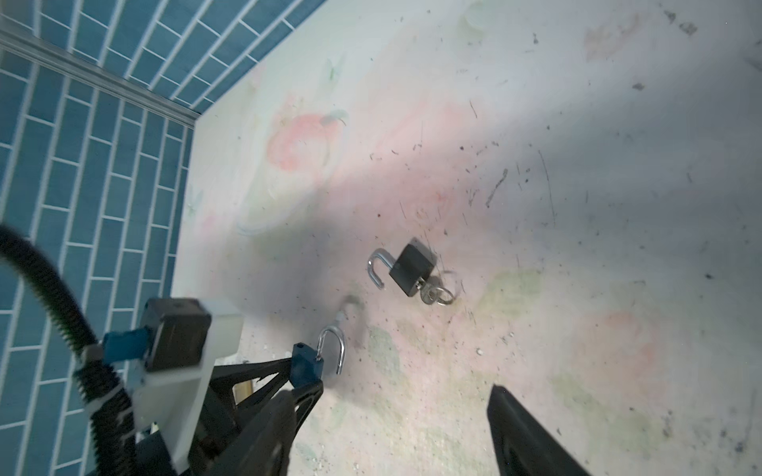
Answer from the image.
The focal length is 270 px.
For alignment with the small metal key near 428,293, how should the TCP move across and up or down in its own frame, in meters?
right by 0.036; down by 0.042

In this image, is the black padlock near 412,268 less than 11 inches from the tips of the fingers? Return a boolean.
True

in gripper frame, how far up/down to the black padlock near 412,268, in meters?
down by 0.025

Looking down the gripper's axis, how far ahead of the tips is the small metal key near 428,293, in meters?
0.119

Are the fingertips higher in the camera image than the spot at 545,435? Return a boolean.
True

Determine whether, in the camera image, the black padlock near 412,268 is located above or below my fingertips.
Above

